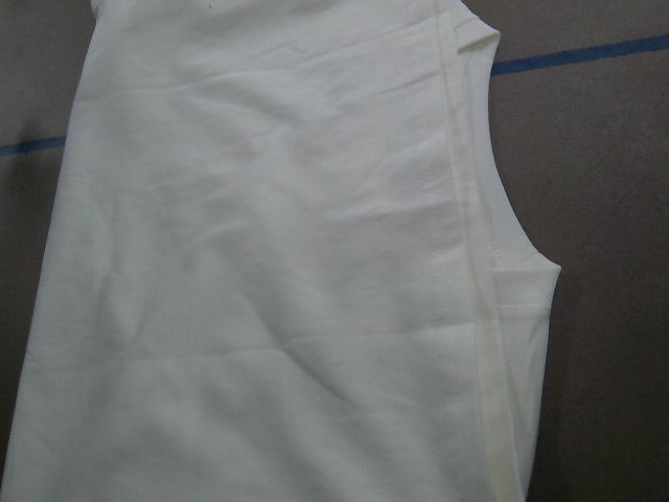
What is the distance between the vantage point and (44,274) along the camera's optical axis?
0.350 metres

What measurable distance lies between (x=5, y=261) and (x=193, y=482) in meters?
0.244

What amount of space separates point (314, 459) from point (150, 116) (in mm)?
286

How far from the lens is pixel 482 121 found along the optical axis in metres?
0.300

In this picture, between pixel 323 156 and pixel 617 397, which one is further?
pixel 323 156

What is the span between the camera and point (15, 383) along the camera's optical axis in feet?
1.077

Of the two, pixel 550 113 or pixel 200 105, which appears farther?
pixel 200 105

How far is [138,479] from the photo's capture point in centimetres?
26.7

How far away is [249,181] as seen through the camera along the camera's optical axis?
33.1 cm

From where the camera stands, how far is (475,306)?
0.837 ft

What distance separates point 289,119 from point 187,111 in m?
0.089

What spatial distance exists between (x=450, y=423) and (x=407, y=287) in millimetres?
74

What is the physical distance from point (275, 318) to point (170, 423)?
0.083 m

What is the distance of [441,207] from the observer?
0.283m

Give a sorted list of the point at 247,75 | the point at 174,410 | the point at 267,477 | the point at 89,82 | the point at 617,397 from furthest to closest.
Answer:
1. the point at 89,82
2. the point at 247,75
3. the point at 174,410
4. the point at 267,477
5. the point at 617,397

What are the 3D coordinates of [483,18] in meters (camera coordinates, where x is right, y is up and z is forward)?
(0.101, 0.158, 0.331)

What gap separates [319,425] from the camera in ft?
0.842

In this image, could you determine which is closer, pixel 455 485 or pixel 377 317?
pixel 455 485

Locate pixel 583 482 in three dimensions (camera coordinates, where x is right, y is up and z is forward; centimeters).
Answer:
(11.1, -10.4, 21.5)

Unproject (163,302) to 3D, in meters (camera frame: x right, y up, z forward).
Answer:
(-0.111, -0.034, 0.312)

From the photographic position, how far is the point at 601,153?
27.1 cm

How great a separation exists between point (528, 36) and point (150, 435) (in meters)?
0.340

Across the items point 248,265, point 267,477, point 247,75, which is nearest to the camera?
point 267,477
